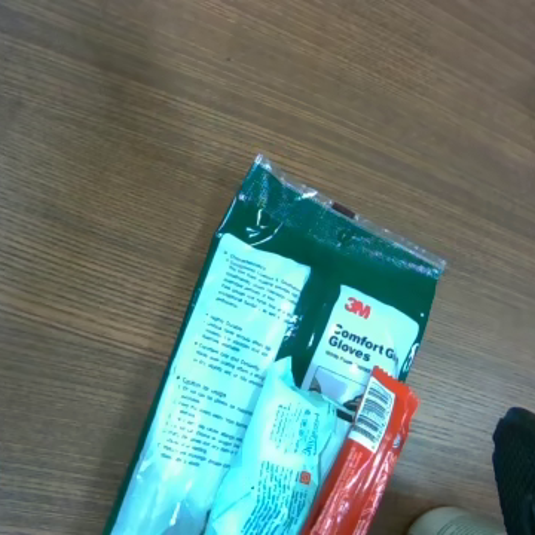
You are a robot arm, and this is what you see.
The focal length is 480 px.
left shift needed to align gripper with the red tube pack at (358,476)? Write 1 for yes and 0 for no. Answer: 0
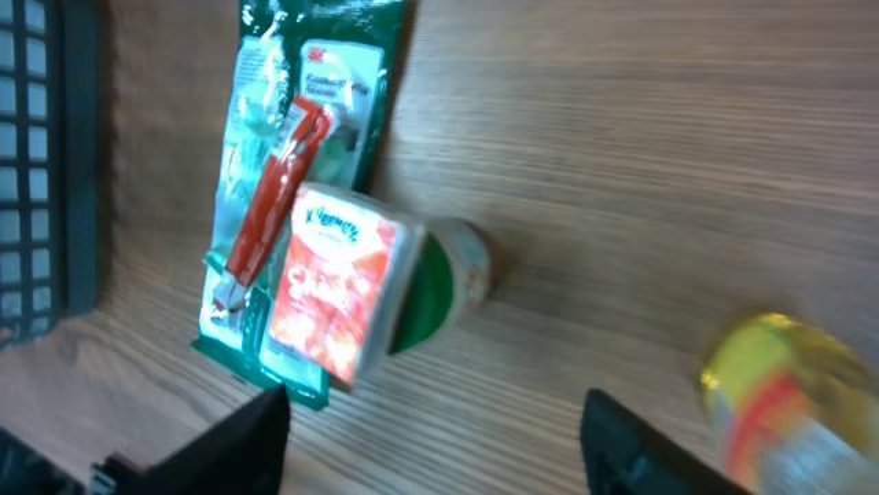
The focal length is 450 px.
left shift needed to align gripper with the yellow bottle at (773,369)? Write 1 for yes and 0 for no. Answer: 0
